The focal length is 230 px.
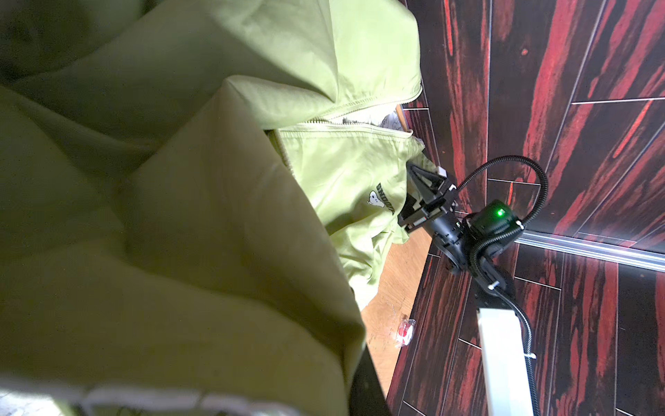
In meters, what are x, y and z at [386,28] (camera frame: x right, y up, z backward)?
(0.049, 0.194, -0.263)

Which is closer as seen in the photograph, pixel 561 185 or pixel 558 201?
pixel 561 185

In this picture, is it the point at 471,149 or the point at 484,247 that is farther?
the point at 471,149

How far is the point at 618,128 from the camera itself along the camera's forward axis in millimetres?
368

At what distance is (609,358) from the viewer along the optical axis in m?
0.578

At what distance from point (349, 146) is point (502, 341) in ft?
1.176

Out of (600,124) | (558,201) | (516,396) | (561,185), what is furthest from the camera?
(558,201)

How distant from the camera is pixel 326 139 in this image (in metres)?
0.251

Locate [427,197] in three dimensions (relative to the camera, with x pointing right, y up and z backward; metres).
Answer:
(0.143, 0.024, -0.398)

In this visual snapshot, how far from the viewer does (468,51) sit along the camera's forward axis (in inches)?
14.45

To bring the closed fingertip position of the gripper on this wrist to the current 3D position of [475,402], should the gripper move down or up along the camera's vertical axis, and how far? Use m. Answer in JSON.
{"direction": "down", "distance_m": 0.446}

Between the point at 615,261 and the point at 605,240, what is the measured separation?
0.245ft

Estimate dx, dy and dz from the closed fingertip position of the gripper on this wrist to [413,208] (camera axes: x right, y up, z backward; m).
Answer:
(0.129, 0.057, -0.334)

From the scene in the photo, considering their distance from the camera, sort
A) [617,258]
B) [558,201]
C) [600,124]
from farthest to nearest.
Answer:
[617,258]
[558,201]
[600,124]

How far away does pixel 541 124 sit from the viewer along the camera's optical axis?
1.368 ft

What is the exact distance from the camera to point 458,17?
0.335m

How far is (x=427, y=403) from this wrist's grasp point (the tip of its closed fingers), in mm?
814

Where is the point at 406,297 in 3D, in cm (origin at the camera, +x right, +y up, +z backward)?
(19.3, -24.3, -71.4)

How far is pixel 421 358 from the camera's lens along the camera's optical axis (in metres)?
0.754

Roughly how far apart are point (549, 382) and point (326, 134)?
2.690ft

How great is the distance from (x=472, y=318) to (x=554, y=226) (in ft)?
1.133

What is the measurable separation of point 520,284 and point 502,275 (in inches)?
18.69

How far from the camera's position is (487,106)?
433 mm

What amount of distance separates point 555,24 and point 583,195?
1.301 feet

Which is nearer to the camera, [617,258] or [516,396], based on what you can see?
[516,396]

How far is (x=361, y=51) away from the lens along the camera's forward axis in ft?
0.822
